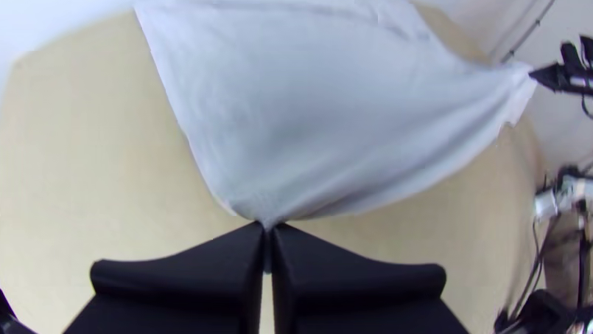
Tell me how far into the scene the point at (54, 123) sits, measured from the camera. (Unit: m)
0.203 m.
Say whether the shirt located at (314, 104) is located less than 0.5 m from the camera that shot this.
Yes.
